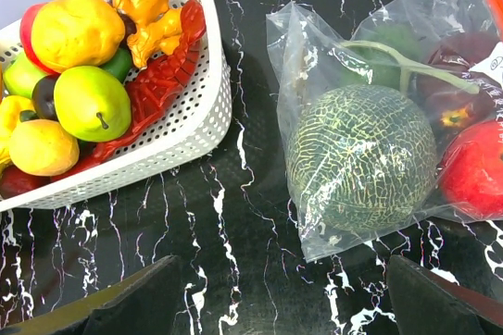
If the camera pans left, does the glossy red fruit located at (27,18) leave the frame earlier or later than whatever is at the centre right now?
later
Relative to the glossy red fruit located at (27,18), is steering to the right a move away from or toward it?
away from
